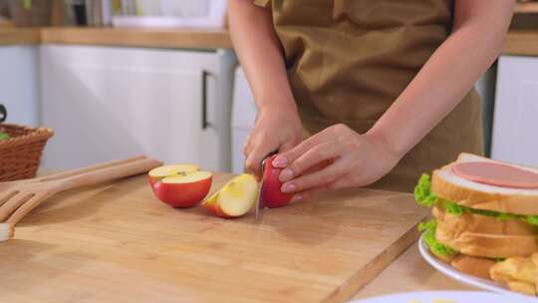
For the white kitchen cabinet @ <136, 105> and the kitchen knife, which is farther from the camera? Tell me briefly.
The white kitchen cabinet, I'd say.
